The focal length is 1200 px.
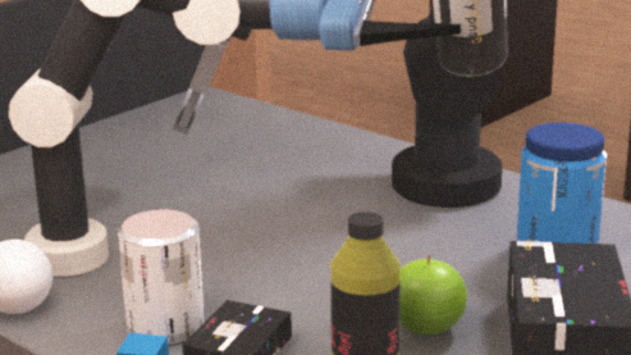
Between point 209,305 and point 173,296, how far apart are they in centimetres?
9.9

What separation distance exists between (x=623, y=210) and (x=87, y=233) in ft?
1.972

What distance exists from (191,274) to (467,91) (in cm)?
42.2

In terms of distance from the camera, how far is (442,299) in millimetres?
1093

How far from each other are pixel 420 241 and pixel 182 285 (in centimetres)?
32.5

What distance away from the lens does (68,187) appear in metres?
1.224

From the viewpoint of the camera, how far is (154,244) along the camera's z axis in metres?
1.069

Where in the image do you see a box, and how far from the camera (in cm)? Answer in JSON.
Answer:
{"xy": [237, 341], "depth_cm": 106.6}

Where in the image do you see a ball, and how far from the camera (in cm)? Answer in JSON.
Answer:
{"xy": [14, 277], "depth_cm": 113.3}

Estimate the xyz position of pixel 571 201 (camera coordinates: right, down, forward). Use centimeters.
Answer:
(25.6, 2.5, 122.2)

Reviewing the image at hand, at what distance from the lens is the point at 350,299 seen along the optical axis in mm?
1030

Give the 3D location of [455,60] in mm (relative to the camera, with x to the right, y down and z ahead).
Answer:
(131, -109, 1142)

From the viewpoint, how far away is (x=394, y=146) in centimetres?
157.9

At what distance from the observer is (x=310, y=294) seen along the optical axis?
1.205 meters

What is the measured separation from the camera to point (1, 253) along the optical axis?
44.97 inches

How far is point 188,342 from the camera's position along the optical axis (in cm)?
106.5
